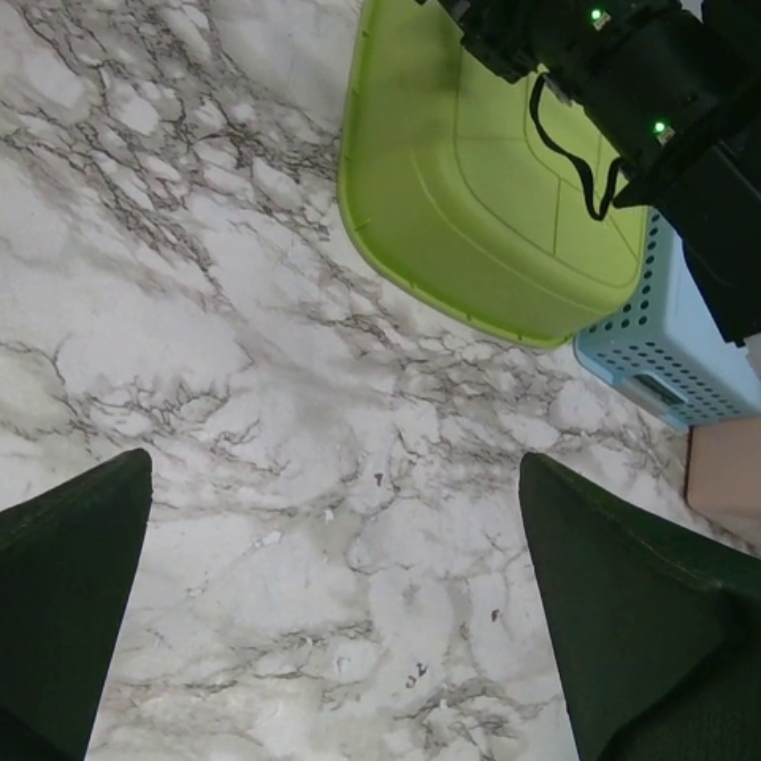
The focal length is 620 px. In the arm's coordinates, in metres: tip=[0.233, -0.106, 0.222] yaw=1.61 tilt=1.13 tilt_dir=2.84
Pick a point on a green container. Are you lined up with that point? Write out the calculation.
Green container: at (460, 206)
Where the gripper would land if lowered vertically: (108, 475)
Offset right in the picture ≈ 0.184 m
Offset up in the picture ≈ 0.167 m
Picture right, in the arm's axes = (cos(yaw), sin(yaw)) = (cos(1.61), sin(1.61)) = (-0.039, 0.999)
Picture up, in the arm's axes = (-sin(yaw), cos(yaw)) = (-0.999, -0.039)
Move = offset right × picture right + offset up × picture up = 0.184 × (-0.039, 0.999) + 0.167 × (-0.999, -0.039) = (-0.174, 0.177) m
Target = tip + move = (0.233, -0.106) + (-0.174, 0.177) = (0.059, 0.071) m
Distance to move = √((-0.174)² + 0.177²) = 0.248 m
Lined up (within 0.02 m)? 0.248 ≥ 0.02, so no
